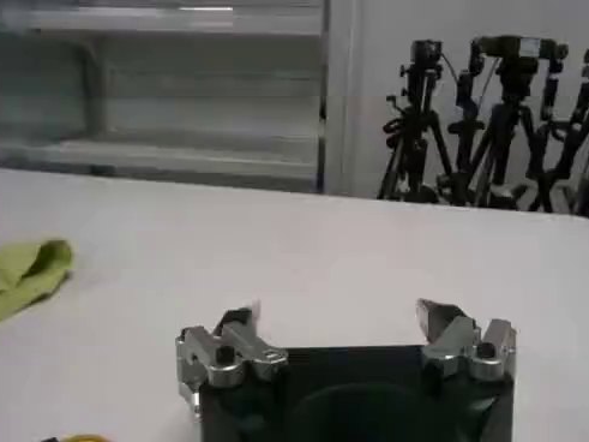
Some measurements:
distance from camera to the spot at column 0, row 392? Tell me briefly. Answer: 250 mm.
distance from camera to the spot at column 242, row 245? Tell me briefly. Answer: About 447 mm.
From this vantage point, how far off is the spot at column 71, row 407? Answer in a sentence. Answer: The spot at column 71, row 407 sits about 236 mm away.
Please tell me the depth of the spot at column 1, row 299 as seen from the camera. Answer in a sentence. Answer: It's 343 mm away.
